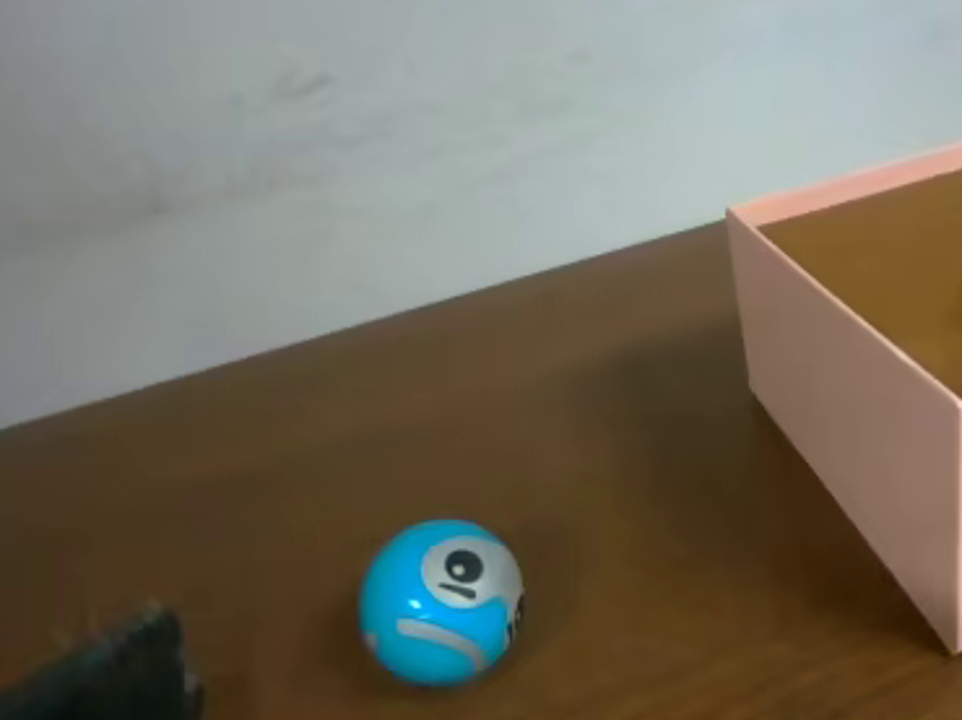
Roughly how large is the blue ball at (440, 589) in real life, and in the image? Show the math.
Physical span ≈ 5.6 cm
Edges: (440, 521), (440, 684)
Span in the image = 684 - 521 = 163 px
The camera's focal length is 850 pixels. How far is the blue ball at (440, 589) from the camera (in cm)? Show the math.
Distance = focal length · physical span / span in the image = 850 · 5.6 / 163 = 29.2 cm
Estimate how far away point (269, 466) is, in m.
0.477
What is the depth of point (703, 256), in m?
0.599
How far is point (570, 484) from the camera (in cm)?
40.7
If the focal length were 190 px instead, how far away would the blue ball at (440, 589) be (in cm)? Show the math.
Distance = focal length · physical span / span in the image = 190 · 5.6 / 163 = 6.5 cm
